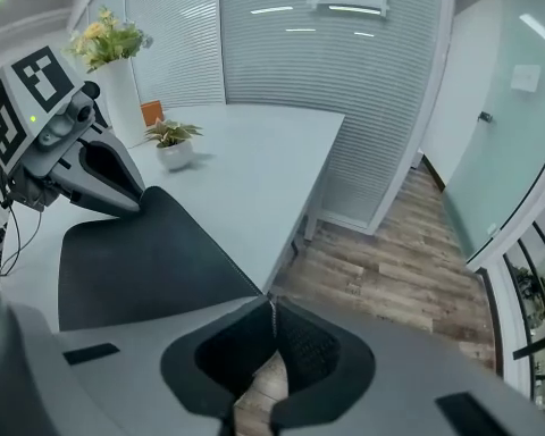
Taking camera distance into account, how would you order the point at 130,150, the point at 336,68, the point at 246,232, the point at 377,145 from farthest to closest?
the point at 377,145 > the point at 336,68 > the point at 130,150 > the point at 246,232

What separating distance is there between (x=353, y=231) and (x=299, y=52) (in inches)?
44.15

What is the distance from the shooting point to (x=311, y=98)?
752 millimetres

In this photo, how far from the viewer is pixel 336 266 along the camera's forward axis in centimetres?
95.4

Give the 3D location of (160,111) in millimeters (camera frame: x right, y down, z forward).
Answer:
(-453, -424, 551)

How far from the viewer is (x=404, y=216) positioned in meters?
1.238

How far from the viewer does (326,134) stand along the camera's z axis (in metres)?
0.386

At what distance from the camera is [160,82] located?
98.5cm

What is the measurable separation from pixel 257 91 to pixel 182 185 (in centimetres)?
90.1

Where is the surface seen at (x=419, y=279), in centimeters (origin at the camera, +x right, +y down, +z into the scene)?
(91.0, 39.3, 83.8)

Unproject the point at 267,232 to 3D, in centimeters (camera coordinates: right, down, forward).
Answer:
(-0.5, 1.4, 16.6)

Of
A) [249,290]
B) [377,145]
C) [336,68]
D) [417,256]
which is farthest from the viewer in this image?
[417,256]

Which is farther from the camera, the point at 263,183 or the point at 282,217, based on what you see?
the point at 263,183

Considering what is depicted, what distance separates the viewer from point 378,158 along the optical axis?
804mm

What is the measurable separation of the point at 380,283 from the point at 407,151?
0.729 meters

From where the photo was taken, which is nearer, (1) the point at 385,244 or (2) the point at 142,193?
(2) the point at 142,193

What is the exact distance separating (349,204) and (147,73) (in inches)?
75.20

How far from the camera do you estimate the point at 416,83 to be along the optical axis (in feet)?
1.625

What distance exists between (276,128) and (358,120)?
58.4 centimetres

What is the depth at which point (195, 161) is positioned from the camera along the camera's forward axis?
0.281m

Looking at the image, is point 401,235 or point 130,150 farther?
point 401,235

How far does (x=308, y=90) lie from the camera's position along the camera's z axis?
2.399 ft

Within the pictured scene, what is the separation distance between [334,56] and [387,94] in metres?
0.304
